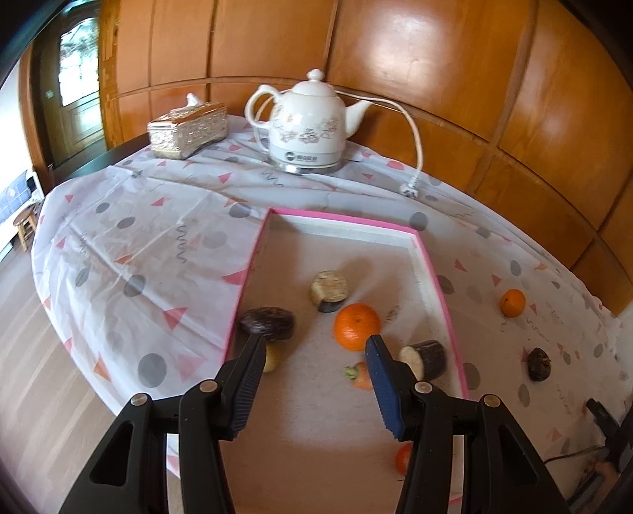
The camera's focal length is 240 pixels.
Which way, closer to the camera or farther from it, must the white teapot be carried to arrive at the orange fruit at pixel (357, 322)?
closer
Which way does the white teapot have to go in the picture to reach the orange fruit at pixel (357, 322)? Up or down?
down
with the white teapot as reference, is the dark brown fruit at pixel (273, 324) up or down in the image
down
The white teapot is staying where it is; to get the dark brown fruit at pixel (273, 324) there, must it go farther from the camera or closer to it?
farther
